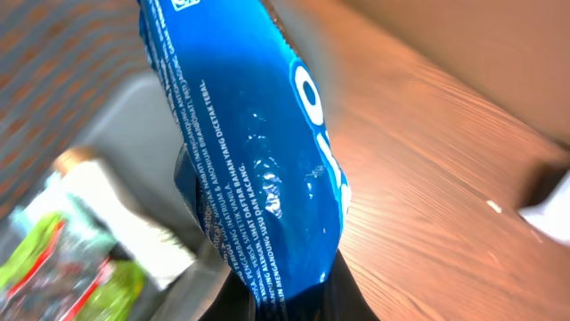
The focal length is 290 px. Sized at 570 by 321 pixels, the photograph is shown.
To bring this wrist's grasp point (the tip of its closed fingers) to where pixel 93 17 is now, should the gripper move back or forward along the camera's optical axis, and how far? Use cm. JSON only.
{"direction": "forward", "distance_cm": 21.1}

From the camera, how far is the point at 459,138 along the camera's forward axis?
509 millimetres

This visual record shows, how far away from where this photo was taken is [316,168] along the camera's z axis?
6.8 cm

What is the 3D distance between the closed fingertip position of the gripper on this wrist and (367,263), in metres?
0.40

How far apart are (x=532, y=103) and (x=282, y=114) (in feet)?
2.00

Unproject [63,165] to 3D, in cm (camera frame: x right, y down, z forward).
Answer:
(-28.2, 0.5, 36.2)

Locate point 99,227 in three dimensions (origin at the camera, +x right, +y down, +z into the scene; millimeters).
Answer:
(-240, 85, 369)

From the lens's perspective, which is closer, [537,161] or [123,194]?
[123,194]

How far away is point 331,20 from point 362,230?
0.37 m

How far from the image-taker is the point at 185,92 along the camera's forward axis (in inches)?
2.61

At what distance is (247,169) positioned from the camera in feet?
0.21

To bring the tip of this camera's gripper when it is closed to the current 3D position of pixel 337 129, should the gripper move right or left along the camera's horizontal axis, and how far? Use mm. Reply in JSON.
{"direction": "right", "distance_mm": 88}

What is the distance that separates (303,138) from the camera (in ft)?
0.22

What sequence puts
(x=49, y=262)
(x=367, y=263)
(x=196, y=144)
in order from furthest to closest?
(x=367, y=263), (x=49, y=262), (x=196, y=144)

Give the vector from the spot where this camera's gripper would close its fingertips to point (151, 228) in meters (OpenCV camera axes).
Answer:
(-0.166, 0.050, 0.263)

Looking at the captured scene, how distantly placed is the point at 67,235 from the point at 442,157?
22.25 inches

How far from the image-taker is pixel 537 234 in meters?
0.50

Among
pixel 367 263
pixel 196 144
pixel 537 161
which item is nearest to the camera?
pixel 196 144

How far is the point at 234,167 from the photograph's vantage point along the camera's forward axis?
0.07m

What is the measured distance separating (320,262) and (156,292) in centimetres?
39.1

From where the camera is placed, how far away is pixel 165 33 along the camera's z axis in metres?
0.07

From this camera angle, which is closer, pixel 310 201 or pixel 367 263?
pixel 310 201

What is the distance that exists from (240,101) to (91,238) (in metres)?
0.38

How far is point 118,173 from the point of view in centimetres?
40.9

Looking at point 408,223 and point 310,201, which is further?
point 408,223

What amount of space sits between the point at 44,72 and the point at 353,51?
1.449 feet

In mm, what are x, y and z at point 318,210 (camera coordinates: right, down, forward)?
(8, 12, 68)
